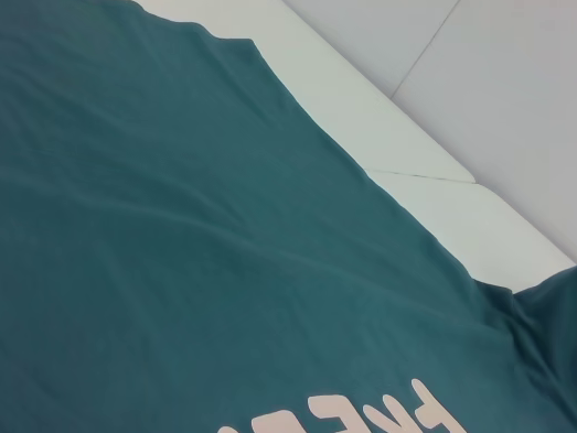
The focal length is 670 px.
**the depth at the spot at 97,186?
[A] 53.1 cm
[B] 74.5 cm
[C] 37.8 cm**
[C] 37.8 cm

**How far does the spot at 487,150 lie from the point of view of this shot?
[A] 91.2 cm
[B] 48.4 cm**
[A] 91.2 cm

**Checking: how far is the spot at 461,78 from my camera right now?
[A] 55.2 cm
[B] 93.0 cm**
[B] 93.0 cm

